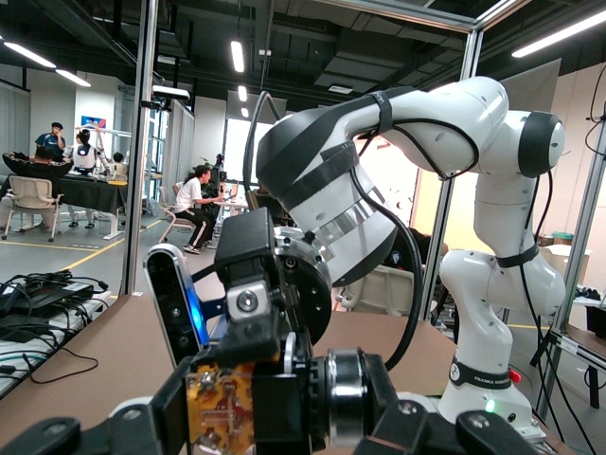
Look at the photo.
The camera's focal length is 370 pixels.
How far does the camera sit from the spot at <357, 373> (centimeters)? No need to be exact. about 13 centimeters
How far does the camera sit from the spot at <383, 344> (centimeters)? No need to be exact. about 124 centimeters
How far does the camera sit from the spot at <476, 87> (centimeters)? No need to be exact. about 53 centimeters
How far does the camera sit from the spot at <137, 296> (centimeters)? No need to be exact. about 137 centimeters
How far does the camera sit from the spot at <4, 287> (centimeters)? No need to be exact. about 105 centimeters
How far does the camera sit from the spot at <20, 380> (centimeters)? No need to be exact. about 78 centimeters
